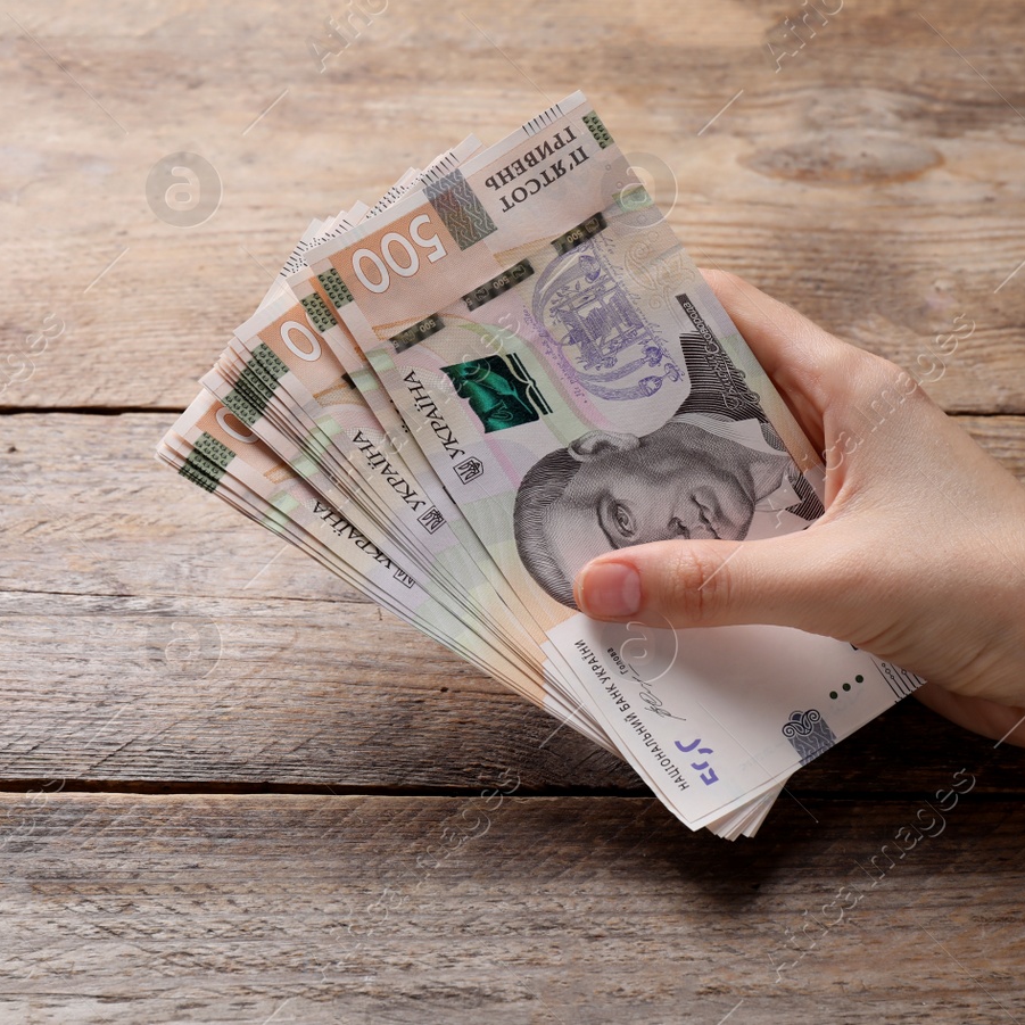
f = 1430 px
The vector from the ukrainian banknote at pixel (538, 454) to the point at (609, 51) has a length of 126 millimetres.
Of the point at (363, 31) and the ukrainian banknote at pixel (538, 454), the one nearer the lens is the ukrainian banknote at pixel (538, 454).
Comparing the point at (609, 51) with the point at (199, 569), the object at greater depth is the point at (609, 51).
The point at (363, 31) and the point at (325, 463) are 132 millimetres apart.
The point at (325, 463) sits 270 millimetres from the camera.
